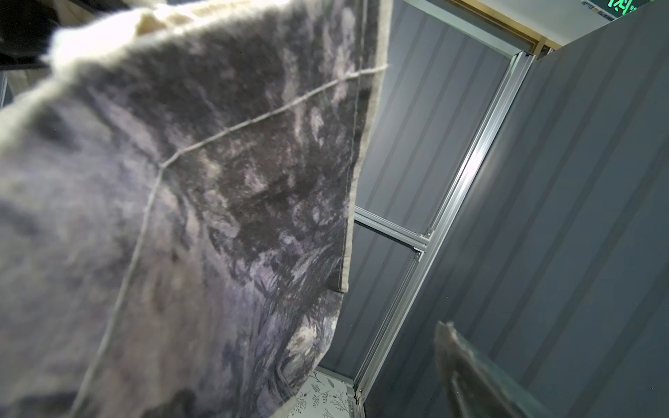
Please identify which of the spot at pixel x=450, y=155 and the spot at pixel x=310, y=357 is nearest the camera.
the spot at pixel x=310, y=357

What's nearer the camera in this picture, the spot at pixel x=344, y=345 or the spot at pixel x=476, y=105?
the spot at pixel x=476, y=105

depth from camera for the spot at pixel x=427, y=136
~0.606 m

